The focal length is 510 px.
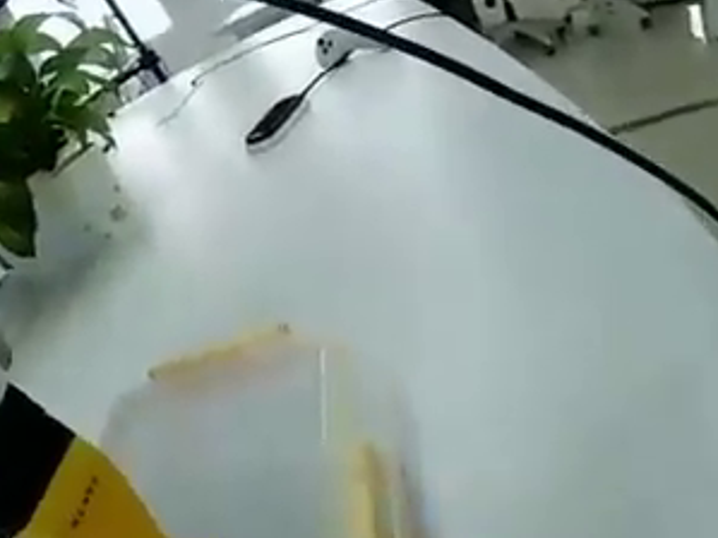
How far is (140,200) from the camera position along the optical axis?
0.633m

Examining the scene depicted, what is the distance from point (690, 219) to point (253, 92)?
0.766 meters

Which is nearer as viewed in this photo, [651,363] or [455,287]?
[651,363]

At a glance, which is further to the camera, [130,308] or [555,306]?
[130,308]

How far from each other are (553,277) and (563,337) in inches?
1.62

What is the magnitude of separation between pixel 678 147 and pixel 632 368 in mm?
1693

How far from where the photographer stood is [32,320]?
49.2 cm

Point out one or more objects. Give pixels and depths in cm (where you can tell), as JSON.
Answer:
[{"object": "white table", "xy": [563, 327], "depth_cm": 22.2}, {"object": "clear plastic food container", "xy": [248, 459]}, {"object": "black cable", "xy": [512, 94]}]

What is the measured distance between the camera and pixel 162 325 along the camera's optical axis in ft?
1.182

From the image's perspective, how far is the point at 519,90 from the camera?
0.437 m

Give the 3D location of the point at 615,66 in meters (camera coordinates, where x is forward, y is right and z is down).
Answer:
(2.079, 1.240, -0.990)

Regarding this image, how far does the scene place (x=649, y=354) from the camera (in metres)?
0.192

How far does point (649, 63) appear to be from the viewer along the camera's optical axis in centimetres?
200.4

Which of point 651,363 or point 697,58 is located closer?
point 651,363

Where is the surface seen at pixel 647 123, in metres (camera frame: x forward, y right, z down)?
(1.648, 1.094, -0.568)

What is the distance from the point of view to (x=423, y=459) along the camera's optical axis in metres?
0.198

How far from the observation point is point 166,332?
1.148 ft

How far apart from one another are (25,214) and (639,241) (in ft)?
1.757
